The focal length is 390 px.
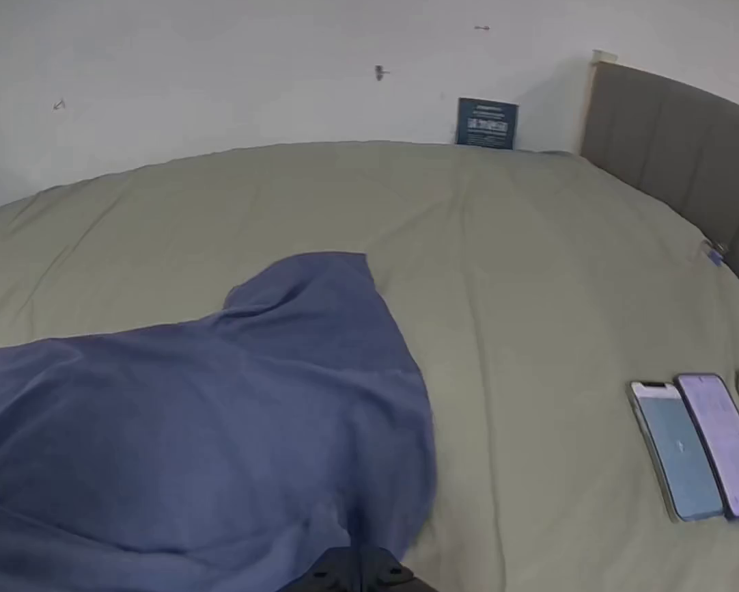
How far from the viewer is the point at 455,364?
33.5cm

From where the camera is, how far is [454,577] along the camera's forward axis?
190mm

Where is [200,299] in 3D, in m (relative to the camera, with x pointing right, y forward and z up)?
(-0.187, 0.408, 0.002)

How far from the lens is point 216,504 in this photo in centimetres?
21.7

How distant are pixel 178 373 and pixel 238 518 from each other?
13.3 centimetres

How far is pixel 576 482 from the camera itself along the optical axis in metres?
0.242

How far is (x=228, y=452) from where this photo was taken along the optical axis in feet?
0.801

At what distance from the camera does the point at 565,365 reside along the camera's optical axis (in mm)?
336

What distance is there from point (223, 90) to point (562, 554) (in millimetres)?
1205

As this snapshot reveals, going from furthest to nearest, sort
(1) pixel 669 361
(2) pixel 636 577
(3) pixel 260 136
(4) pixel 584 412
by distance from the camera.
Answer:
(3) pixel 260 136 > (1) pixel 669 361 > (4) pixel 584 412 > (2) pixel 636 577

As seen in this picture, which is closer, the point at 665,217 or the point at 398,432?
the point at 398,432

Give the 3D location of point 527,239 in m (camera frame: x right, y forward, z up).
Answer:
(0.219, 0.519, 0.086)

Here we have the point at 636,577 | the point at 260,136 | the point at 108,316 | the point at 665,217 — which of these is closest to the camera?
the point at 636,577

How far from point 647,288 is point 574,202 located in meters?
0.262

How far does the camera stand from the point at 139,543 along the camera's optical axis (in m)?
0.189

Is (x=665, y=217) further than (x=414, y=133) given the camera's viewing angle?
No

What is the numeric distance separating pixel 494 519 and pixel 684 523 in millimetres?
175

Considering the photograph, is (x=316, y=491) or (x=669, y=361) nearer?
(x=316, y=491)

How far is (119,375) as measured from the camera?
27.5cm

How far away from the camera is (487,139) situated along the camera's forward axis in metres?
1.088

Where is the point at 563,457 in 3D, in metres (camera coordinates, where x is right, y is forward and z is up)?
(0.154, 0.260, -0.118)

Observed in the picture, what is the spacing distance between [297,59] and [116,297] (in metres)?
0.838

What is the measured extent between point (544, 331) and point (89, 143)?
1.334 meters
